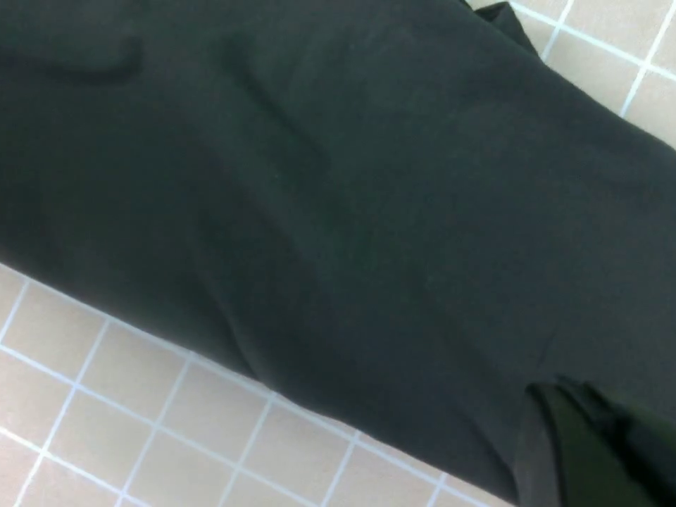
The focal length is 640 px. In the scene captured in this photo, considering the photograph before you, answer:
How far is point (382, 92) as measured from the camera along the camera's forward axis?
1.040 feet

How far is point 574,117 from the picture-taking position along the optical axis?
311 mm

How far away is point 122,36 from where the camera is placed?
1.063 feet

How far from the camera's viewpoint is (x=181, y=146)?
31.6 cm

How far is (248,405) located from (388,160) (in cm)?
14.4

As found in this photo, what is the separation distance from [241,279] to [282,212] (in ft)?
0.130

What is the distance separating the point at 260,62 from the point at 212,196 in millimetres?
69

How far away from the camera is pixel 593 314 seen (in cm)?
31.9

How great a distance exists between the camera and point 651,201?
314 millimetres

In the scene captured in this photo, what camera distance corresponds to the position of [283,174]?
31.6cm

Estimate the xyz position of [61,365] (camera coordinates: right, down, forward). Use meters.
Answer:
(-0.145, 0.059, 0.334)

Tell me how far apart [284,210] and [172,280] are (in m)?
0.066

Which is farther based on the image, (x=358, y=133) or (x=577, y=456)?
(x=358, y=133)

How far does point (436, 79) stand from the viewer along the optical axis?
1.036 ft

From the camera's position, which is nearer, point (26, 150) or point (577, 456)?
point (577, 456)

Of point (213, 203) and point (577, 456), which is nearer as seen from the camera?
point (577, 456)

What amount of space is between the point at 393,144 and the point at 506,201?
63 mm

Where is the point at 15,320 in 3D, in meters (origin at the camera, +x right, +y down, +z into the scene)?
(-0.170, 0.036, 0.337)

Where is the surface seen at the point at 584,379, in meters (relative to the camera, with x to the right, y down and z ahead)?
(0.122, 0.063, 0.317)

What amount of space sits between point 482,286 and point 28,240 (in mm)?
224

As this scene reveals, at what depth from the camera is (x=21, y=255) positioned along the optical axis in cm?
31.4
